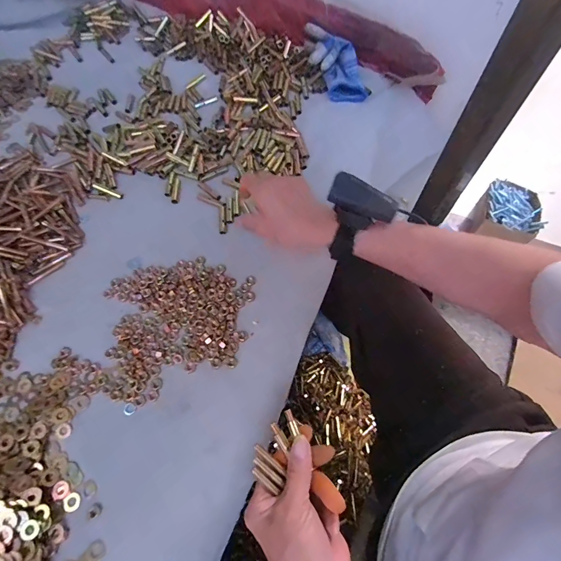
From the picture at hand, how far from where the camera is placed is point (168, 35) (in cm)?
73.6

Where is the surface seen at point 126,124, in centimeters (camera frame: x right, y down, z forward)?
(-27.2, -27.7, 59.7)

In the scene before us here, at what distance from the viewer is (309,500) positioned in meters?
0.30

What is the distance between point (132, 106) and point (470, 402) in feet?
2.49

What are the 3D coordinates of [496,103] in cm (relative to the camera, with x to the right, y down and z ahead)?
(43.8, -35.9, 68.2)

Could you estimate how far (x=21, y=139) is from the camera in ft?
1.98

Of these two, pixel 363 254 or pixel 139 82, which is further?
pixel 139 82

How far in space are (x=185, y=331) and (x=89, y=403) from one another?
136 mm

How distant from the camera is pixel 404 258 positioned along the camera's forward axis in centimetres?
36.0

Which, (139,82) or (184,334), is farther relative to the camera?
(139,82)

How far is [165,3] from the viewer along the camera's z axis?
0.73 metres

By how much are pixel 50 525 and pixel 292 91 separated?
0.71 meters

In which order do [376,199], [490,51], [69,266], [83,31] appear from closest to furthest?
[376,199] → [69,266] → [490,51] → [83,31]

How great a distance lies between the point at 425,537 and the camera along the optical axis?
1.022ft

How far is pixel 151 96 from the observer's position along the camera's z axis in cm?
63.3

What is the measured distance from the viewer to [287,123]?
57.6 centimetres

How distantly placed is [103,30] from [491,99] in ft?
2.76

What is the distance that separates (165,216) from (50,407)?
28.8 cm

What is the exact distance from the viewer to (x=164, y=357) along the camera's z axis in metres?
0.41

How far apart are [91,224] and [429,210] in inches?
29.99

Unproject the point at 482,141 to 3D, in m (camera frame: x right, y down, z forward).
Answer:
(0.448, -0.309, 0.747)

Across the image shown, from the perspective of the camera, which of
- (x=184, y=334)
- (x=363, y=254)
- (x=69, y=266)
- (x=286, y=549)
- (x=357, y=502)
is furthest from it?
(x=357, y=502)
